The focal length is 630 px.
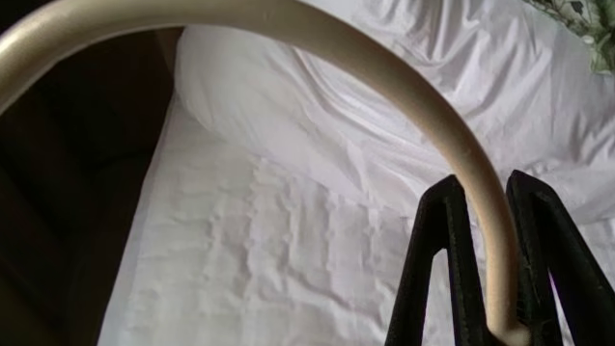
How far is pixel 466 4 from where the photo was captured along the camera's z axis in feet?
2.836

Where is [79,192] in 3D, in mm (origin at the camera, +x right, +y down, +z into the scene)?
(-651, 63, 1996)

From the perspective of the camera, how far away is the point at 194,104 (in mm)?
1270

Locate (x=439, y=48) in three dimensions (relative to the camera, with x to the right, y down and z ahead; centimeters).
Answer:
(18.6, -17.5, 87.8)

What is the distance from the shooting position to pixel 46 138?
6.288 ft

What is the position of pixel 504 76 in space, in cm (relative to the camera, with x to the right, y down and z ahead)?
(27.5, -13.7, 86.0)

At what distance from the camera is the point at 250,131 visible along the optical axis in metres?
1.173

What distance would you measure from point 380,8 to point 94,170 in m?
1.474

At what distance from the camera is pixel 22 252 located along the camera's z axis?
5.862 ft

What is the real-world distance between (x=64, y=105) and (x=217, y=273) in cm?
124.1

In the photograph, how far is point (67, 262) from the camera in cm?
193.5

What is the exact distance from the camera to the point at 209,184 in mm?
1174

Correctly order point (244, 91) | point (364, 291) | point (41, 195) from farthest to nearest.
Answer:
point (41, 195) > point (244, 91) > point (364, 291)

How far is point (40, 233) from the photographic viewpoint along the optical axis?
186.1 cm

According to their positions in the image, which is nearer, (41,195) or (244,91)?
(244,91)

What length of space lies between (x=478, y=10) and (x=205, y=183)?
57.9 cm

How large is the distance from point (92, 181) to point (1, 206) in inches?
13.70

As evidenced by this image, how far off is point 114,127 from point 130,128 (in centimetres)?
5.3

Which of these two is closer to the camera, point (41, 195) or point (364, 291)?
point (364, 291)

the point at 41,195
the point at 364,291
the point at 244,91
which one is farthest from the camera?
the point at 41,195

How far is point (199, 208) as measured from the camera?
113.5cm

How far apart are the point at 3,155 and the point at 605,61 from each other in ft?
5.196
